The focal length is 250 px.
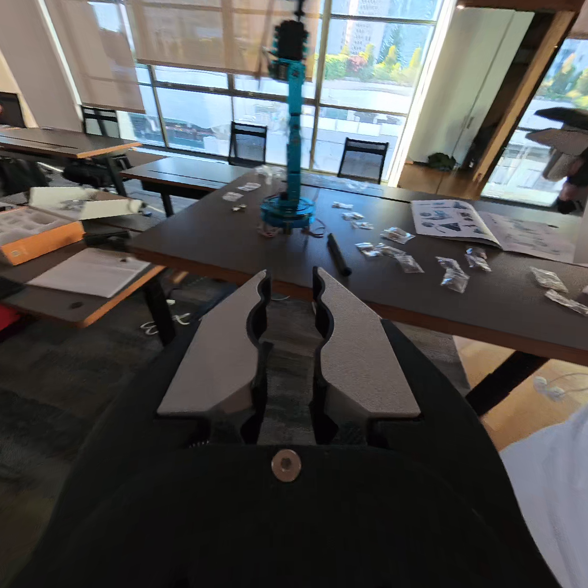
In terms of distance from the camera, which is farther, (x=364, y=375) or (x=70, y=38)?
(x=70, y=38)

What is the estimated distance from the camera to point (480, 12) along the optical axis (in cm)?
211.2

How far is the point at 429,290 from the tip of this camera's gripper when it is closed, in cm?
39.6

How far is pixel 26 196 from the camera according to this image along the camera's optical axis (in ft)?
4.448

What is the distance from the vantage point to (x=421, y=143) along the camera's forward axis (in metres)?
2.750

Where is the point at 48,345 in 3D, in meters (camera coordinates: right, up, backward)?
(-1.494, -0.312, -1.501)

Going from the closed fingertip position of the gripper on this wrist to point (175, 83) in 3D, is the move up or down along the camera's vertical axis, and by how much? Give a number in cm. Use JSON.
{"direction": "up", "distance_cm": 299.3}

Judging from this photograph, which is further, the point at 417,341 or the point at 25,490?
the point at 417,341

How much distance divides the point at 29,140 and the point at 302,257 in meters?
3.248

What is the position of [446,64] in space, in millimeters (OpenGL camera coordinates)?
(1448, 2181, -2344)

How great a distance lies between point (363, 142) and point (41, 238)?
2.629 m

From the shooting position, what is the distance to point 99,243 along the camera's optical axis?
1.124 meters

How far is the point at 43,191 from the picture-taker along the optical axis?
4.001 feet

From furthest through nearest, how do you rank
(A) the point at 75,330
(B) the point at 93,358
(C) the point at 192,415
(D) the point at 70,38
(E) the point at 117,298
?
1. (D) the point at 70,38
2. (A) the point at 75,330
3. (B) the point at 93,358
4. (E) the point at 117,298
5. (C) the point at 192,415

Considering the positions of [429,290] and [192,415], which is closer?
[192,415]

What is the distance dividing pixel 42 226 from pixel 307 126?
3.415 metres

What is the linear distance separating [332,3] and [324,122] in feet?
3.507

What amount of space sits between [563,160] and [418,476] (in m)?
0.487

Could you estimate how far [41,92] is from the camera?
12.356 ft

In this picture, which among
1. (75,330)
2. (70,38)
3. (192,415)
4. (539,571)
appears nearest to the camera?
(539,571)

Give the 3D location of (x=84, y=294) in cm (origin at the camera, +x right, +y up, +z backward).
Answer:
(-73.7, -0.2, -86.6)

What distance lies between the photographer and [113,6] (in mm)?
3086

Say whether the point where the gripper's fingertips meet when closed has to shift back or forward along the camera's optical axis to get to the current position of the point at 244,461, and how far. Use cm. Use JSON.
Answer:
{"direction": "back", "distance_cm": 10.2}

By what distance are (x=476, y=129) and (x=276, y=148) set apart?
252.4cm

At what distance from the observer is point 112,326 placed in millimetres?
1655

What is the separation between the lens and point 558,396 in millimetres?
1296

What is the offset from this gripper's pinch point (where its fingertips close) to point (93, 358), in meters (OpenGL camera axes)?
(-1.184, -0.395, -1.303)
